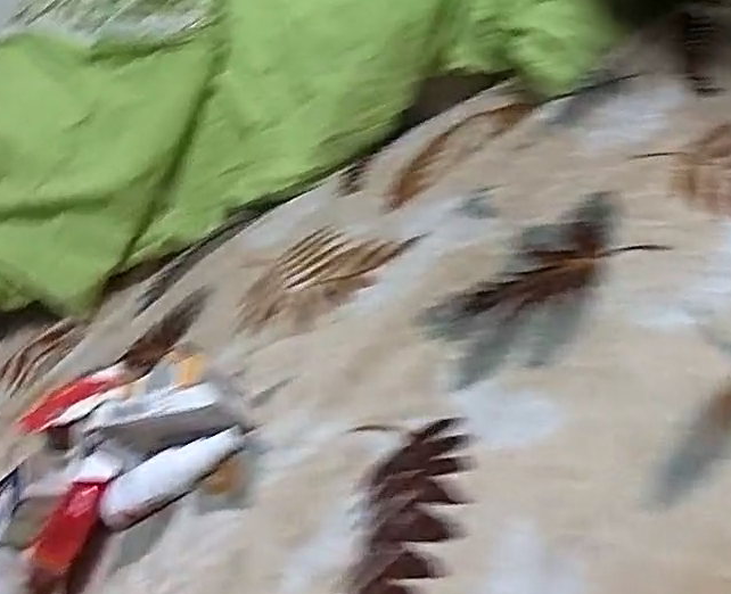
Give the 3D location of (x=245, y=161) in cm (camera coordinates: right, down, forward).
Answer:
(-12.6, -14.9, 73.9)

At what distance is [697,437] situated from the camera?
0.905 ft

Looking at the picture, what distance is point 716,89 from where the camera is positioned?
51.7 centimetres

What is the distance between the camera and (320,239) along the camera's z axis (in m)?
0.609

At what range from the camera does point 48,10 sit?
0.790 meters

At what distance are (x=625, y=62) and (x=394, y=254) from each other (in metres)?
0.319

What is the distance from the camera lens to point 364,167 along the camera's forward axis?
2.297ft

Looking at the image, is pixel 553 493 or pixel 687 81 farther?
pixel 687 81

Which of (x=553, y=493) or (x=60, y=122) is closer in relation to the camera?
(x=553, y=493)

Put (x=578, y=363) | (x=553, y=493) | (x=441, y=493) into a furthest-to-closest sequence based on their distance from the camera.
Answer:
(x=578, y=363) > (x=441, y=493) > (x=553, y=493)

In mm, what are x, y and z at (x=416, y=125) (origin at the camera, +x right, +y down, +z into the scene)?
(55, -185, 736)

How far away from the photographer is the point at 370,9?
0.676m

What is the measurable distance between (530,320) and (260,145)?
43.1 centimetres

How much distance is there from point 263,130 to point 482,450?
0.499 metres

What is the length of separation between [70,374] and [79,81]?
347 millimetres

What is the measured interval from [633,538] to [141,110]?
0.660 metres

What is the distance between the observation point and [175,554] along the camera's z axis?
37.5cm

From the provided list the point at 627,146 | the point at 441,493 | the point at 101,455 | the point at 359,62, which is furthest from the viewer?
the point at 359,62

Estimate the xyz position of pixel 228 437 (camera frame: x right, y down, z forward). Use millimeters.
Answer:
(-86, 87, 423)

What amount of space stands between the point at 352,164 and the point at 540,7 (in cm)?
25.1

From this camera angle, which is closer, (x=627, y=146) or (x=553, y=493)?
(x=553, y=493)

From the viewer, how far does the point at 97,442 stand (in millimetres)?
439

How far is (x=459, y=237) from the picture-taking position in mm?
503
